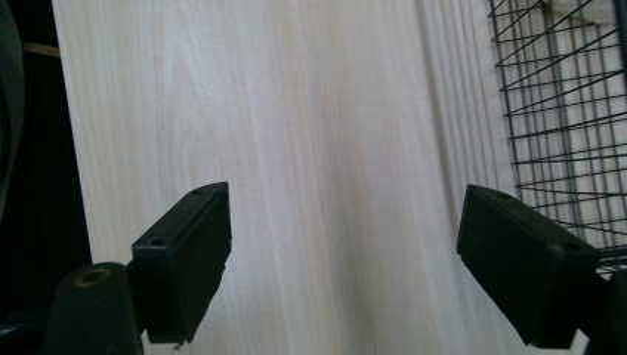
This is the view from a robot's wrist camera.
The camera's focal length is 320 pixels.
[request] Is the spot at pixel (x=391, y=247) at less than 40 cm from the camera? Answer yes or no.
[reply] Yes.
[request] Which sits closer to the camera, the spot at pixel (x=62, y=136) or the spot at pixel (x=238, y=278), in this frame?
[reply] The spot at pixel (x=238, y=278).
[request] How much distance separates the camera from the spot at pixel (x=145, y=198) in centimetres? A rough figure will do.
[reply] About 18 cm.
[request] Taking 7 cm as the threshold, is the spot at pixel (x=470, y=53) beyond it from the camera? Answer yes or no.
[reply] Yes.
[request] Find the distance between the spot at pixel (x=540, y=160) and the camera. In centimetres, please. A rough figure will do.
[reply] About 17 cm.
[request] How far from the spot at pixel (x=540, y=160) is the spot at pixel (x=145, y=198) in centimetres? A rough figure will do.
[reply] About 22 cm.
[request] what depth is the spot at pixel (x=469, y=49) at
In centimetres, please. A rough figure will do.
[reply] About 17 cm.
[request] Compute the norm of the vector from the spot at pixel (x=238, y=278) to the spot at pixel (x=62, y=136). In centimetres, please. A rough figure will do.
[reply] About 23 cm.
